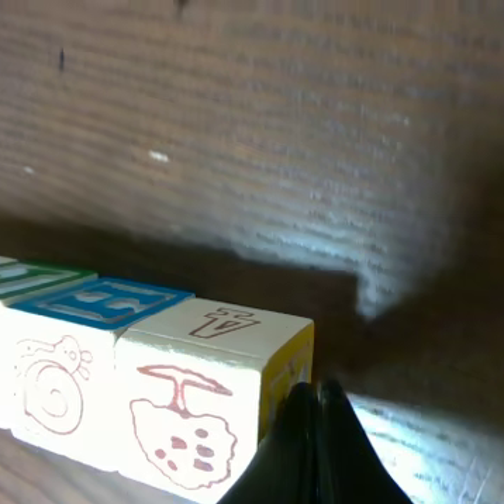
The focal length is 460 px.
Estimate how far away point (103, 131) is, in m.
0.114
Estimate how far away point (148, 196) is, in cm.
11.2
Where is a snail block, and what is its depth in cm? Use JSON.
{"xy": [69, 324], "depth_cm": 8.9}
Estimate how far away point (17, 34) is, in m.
0.119
